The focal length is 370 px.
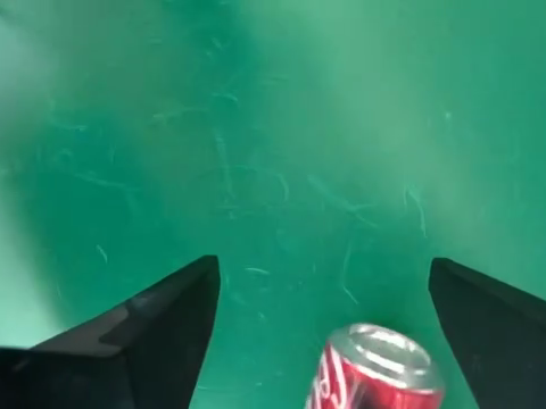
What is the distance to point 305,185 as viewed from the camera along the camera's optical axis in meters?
0.241

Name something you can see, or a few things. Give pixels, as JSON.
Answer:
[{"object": "can", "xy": [373, 369]}]

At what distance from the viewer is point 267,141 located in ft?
0.814

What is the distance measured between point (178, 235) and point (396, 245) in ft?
0.496

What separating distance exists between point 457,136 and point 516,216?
5.8cm

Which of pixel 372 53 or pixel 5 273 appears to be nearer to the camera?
pixel 372 53

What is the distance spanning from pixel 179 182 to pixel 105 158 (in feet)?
0.218

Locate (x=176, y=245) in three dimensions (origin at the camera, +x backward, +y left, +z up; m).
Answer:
(-0.268, 0.069, -0.030)

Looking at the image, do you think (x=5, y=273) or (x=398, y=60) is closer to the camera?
(x=398, y=60)

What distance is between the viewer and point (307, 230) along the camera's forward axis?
241mm

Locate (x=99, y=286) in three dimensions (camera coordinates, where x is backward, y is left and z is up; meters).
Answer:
(-0.285, 0.132, -0.063)

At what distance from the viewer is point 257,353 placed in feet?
0.819

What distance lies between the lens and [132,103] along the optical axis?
0.925 ft

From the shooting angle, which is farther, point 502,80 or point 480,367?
point 502,80

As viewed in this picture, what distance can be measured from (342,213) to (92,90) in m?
0.216

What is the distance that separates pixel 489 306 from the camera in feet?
0.253

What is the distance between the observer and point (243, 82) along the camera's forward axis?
0.839ft

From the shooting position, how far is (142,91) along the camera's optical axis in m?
0.281
